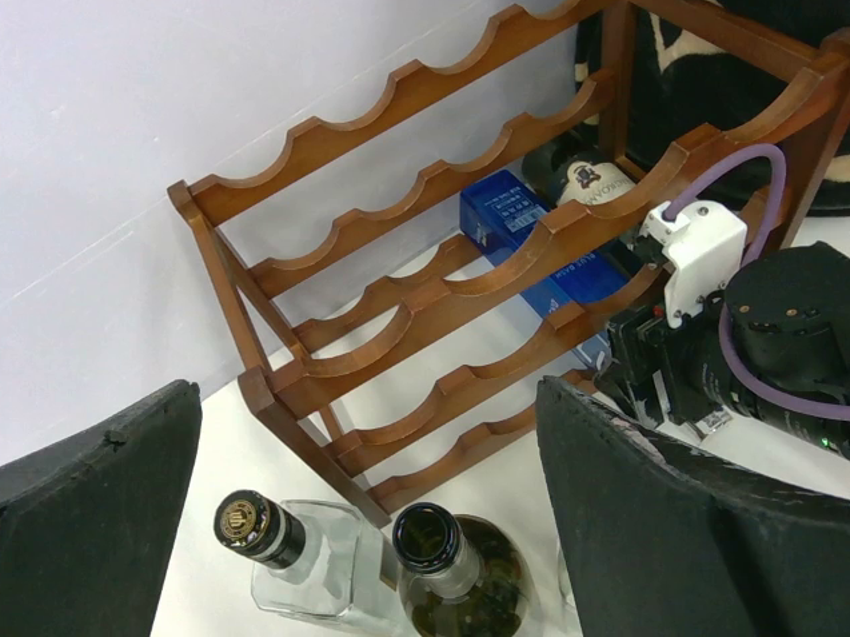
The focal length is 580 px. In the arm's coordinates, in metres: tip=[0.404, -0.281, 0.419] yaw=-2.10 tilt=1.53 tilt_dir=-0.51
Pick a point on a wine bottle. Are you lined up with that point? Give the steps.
Wine bottle: pixel (469, 597)
Spot straight below the gripper: (448, 522)
Error right in the image ≈ -0.005 m, after correcting for the viewing angle (in raw pixels, the point is right of the landing spot)
Error up in the image ≈ -0.015 m
Image right, in the arm's axes = (cos(yaw), sin(yaw)) = (cos(-2.10), sin(-2.10)) = (-0.505, -0.863)
Image up, in the arm's axes = (-sin(yaw), cos(yaw)) = (0.863, -0.505)
Move = error right × image right + error up × image up = -0.005 × (-0.505, -0.863) + (-0.015) × (0.863, -0.505) = (-0.010, 0.012) m
Goal = tip + move = (0.404, -0.281) + (-0.010, 0.012) = (0.394, -0.269) m
Length of the move = √((-0.010)² + 0.012²) = 0.016 m
Lined up (within 0.02 m)? 0.016 < 0.02, so yes
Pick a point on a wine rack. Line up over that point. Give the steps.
Wine rack: pixel (825, 72)
Spot straight below the gripper: (448, 522)
Error right in the image ≈ 0.246 m
Error up in the image ≈ 0.247 m
Image right, in the arm's axes = (cos(yaw), sin(yaw)) = (cos(-2.10), sin(-2.10)) = (-0.505, -0.863)
Image up, in the arm's axes = (-sin(yaw), cos(yaw)) = (0.863, -0.505)
Move = error right × image right + error up × image up = 0.246 × (-0.505, -0.863) + 0.247 × (0.863, -0.505) = (0.089, -0.337) m
Goal = tip + move = (0.404, -0.281) + (0.089, -0.337) = (0.493, -0.618) m
Length of the move = √(0.089² + (-0.337)²) = 0.349 m
Lined up to begin with (within 0.02 m)? 0.349 ≥ 0.02, so no
